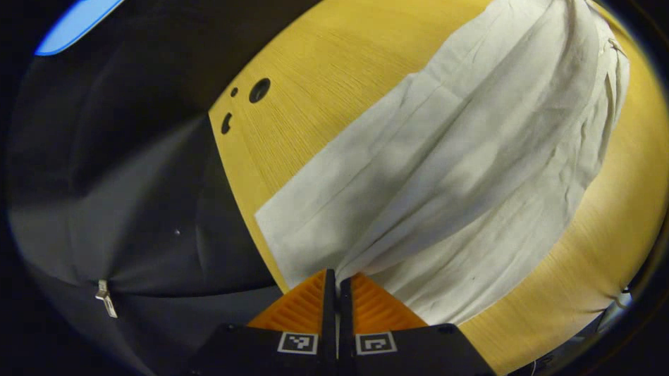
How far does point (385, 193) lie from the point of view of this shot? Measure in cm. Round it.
Roughly 20 cm.
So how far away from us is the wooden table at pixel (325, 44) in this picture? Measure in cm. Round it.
Around 31 cm.
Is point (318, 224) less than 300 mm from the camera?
yes
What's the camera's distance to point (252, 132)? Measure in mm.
About 352 mm.
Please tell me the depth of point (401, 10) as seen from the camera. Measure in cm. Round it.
I'd say 25 cm.
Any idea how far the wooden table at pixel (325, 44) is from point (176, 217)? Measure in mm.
My estimate is 524 mm.
